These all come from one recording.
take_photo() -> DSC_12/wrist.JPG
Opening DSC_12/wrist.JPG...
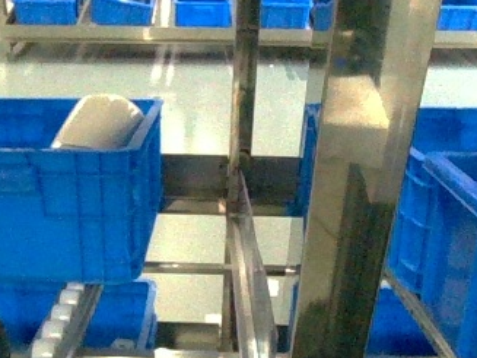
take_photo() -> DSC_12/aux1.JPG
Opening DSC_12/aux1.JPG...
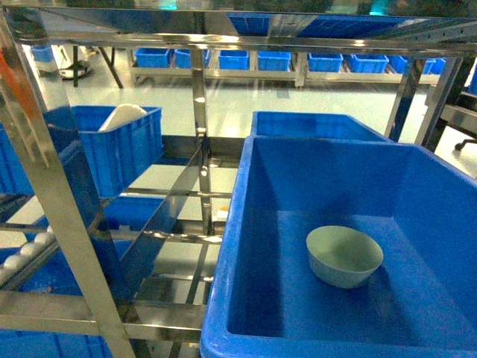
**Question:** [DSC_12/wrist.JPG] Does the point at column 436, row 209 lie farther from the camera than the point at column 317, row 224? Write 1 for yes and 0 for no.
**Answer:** 1

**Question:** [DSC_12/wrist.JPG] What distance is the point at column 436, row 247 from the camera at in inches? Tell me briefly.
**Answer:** 24.3 in or so.

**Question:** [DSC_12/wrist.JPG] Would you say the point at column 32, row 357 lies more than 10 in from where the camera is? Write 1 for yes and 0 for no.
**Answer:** 1

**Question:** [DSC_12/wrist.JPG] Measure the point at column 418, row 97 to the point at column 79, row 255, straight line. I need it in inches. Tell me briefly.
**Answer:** Somewhere around 20.3 in.

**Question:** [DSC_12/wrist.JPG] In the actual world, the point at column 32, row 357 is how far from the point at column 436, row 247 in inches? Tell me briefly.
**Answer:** They're about 16.7 in apart.

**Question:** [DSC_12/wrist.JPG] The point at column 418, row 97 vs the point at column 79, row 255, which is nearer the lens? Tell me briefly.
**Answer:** The point at column 418, row 97 is nearer the lens.

